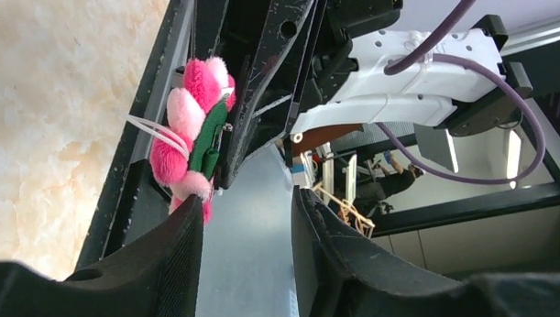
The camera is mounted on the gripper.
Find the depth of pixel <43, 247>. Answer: 260 millimeters
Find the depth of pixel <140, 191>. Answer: 379 millimeters
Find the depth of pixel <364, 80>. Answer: 369 millimeters
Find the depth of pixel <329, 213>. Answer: 124 millimeters
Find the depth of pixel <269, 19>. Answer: 188 millimeters
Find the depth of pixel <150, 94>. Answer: 445 millimeters
